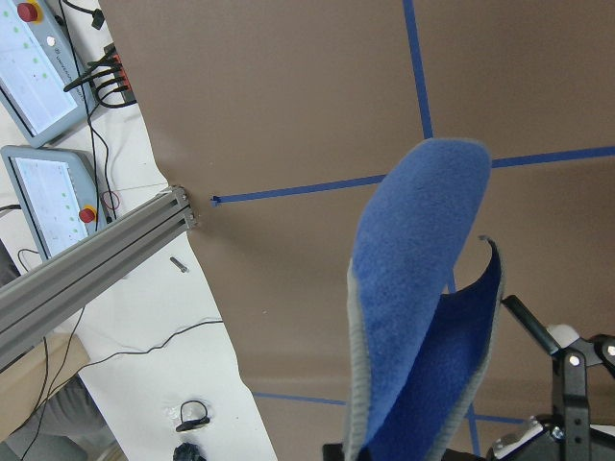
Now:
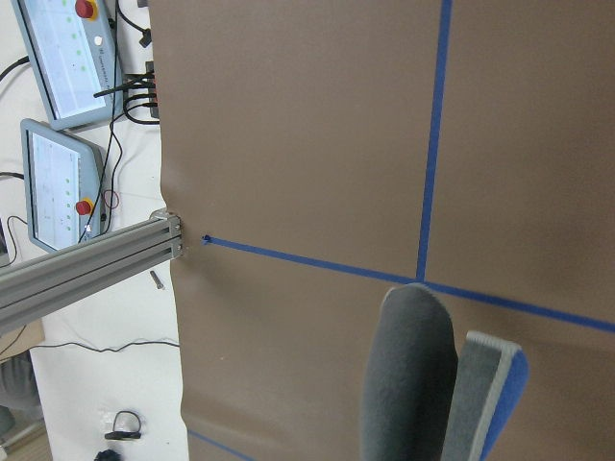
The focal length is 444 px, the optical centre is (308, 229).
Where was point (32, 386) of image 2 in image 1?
[92, 409]
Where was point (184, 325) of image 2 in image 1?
[220, 292]
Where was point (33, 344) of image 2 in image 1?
[79, 366]
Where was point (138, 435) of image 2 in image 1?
[207, 420]
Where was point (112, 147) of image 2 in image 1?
[97, 145]
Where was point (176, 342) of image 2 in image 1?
[216, 318]
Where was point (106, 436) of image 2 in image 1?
[177, 430]
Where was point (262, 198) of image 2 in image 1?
[258, 139]
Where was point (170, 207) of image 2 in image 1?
[171, 181]
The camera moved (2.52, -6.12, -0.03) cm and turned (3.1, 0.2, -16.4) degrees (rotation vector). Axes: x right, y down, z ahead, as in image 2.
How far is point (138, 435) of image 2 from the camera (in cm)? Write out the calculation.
Match in image 1: (207, 420)
Lens distortion: small
Corrected for the turn = (207, 420) rotated by (-3.1, -0.2, 16.4) degrees = (149, 411)
Shift in y = 411 − 435 = -24 px
Pixels from centre = 411 − 229 = 182 px
Depth = (focal length × move down − pixels from centre × move ahead) / shift = (444 × (-6.12) − 182 × (-0.03)) / (-24) = (-2717.28 − (-5.46)) / (-24) = -2711.82 / (-24) = 113.0 cm
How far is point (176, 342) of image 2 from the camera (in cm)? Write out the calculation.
Match in image 1: (216, 318)
Lens distortion: small
Corrected for the turn = (216, 318) rotated by (-3.1, -0.2, 16.4) degrees = (188, 313)
Shift in y = 313 − 342 = -29 px
Pixels from centre = 313 − 229 = 84 px
Depth = (focal length × move down − pixels from centre × move ahead) / shift = (444 × (-6.12) − 84 × (-0.03)) / (-29) = (-2717.28 − (-2.52)) / (-29) = -2714.76 / (-29) = 93.6 cm
